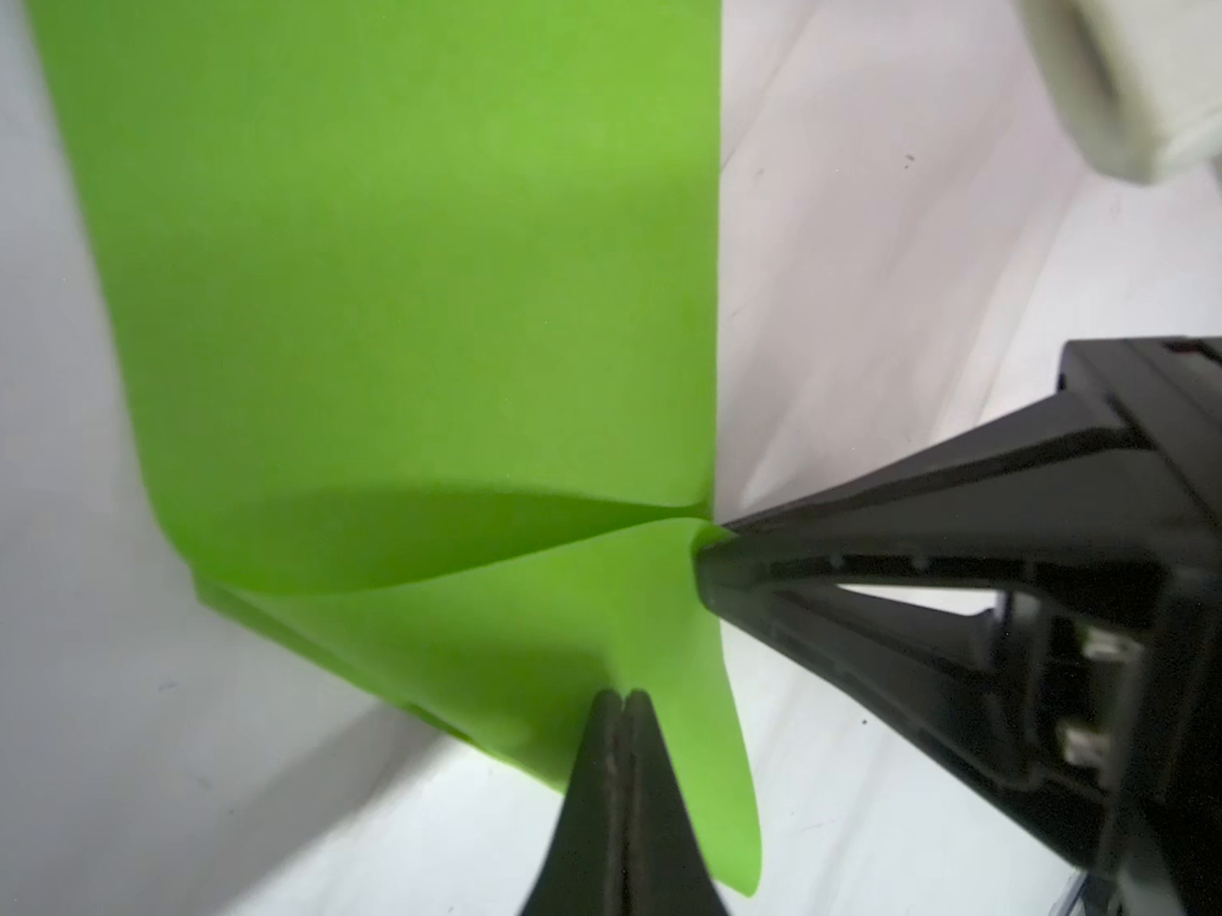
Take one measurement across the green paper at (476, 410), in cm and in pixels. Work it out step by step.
True size: about 10.0 cm
Edge pixels: (134, 426), (714, 400)
Size in the image = sqrt((714 - 134)^2 + (426 - 400)^2) = 581 px
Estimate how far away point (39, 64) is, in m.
0.067
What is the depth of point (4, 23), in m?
0.065
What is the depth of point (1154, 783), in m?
0.080
